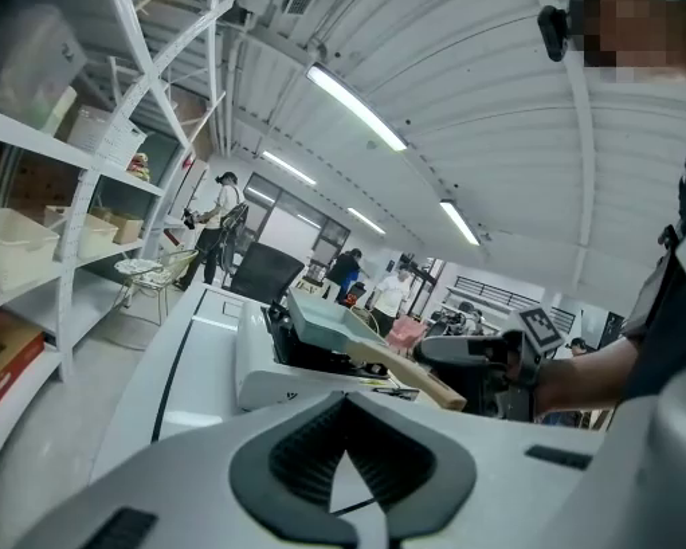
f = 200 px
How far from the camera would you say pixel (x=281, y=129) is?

2.996 meters

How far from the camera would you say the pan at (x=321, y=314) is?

0.457 meters

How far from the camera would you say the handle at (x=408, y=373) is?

0.163 meters

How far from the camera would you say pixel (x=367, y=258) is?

4.866 meters

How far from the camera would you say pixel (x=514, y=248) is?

2.946 meters

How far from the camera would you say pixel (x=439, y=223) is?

3.797 meters

